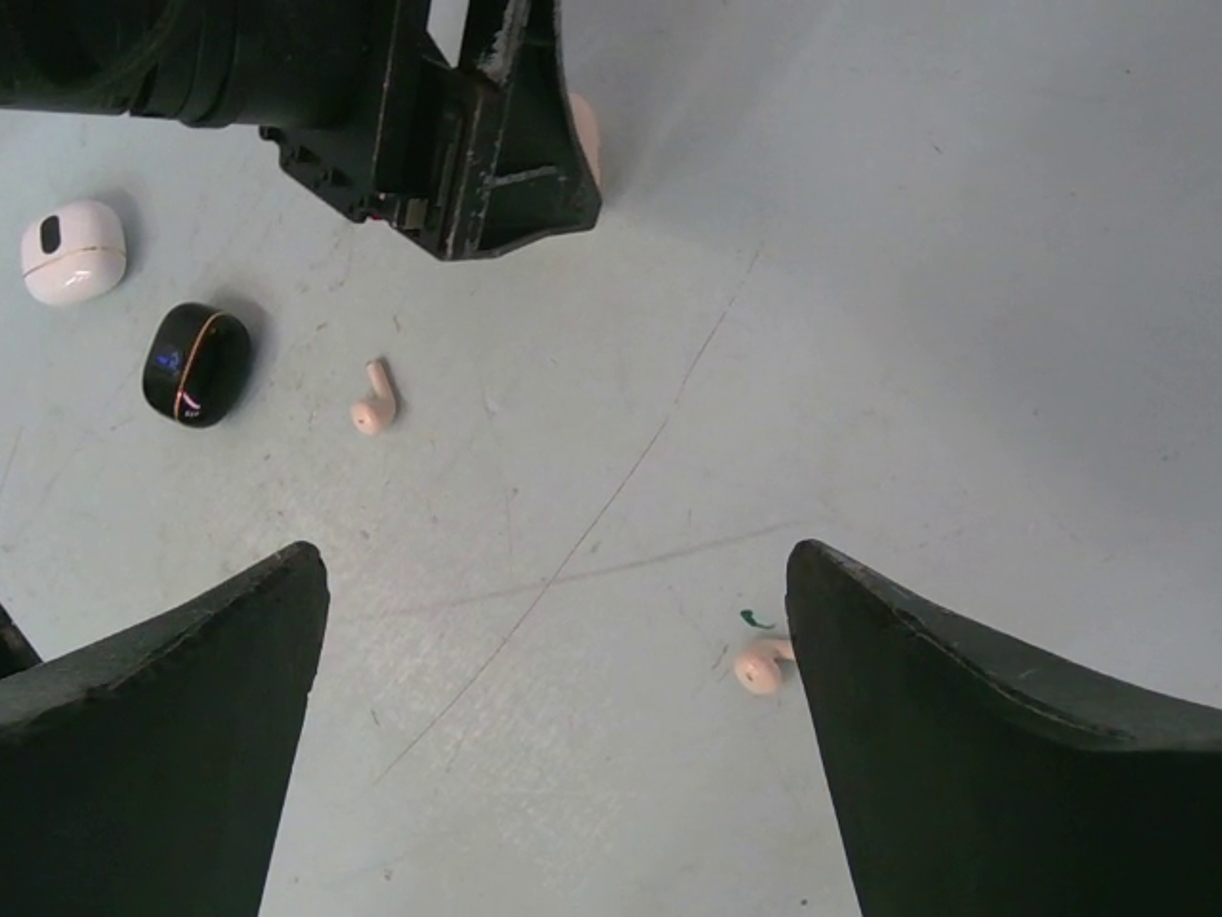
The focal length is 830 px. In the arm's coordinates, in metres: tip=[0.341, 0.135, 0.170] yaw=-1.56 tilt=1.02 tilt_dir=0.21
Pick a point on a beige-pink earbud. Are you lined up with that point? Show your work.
Beige-pink earbud: at (379, 409)
Where the gripper would land if it went straight down: (696, 551)
Error right in the picture ≈ -0.126 m
Error up in the picture ≈ 0.059 m
Picture right, in the arm's axes = (cos(yaw), sin(yaw)) = (cos(-1.56), sin(-1.56)) = (0.011, -1.000)
Picture up, in the arm's axes = (-sin(yaw), cos(yaw)) = (1.000, 0.011)
Move = error right · picture right + error up · picture up = -0.126 · (0.011, -1.000) + 0.059 · (1.000, 0.011) = (0.058, 0.127) m
Goal = tip + move = (0.341, 0.135) + (0.058, 0.127) = (0.399, 0.262) m
Length of the move = √(0.058² + 0.127²) = 0.140 m
Lined up (within 0.02 m)? 0.140 ≥ 0.02, so no
